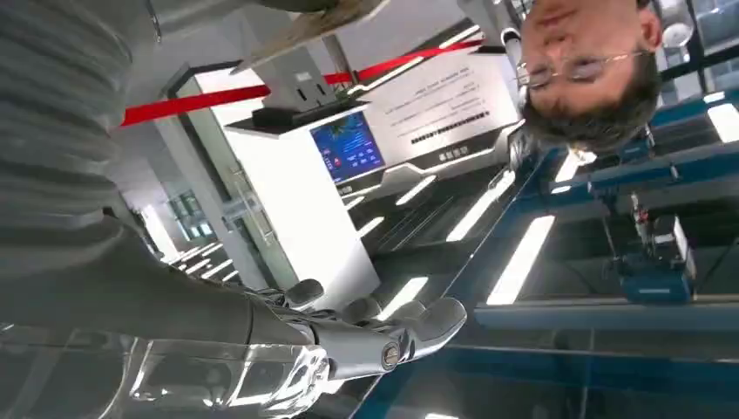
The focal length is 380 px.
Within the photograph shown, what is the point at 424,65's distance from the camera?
737.9cm

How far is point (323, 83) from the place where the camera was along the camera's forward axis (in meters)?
1.433

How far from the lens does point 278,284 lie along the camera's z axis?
3833 mm
